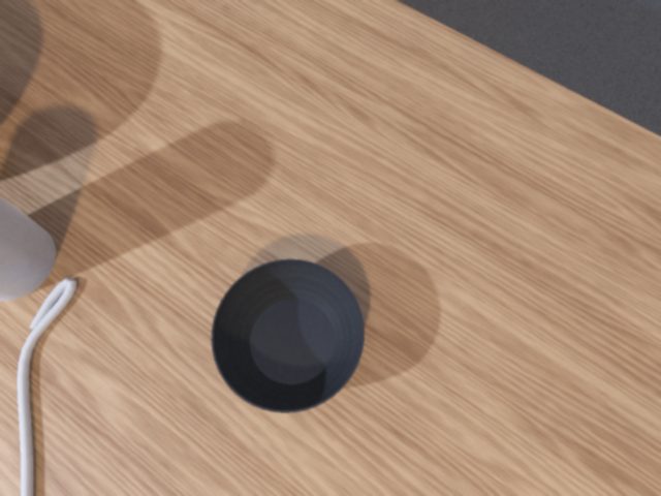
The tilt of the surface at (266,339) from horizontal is 0°.
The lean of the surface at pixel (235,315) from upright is 30°.
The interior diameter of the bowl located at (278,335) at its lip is 0.10 meters.
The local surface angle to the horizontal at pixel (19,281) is 87°.
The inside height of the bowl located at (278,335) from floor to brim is 0.04 meters.
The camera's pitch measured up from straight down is 20°.
